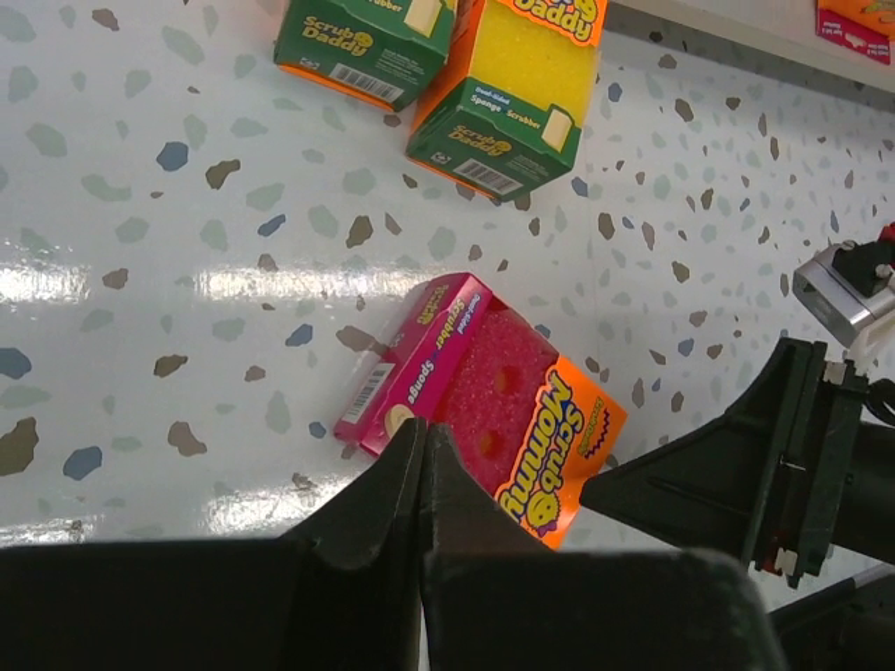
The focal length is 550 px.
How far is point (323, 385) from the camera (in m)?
0.284
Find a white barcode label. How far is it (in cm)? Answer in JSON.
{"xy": [381, 90], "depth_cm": 28.3}
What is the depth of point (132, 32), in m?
0.251
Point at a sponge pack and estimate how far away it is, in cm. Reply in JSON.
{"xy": [464, 364], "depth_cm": 27.7}
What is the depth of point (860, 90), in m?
0.538
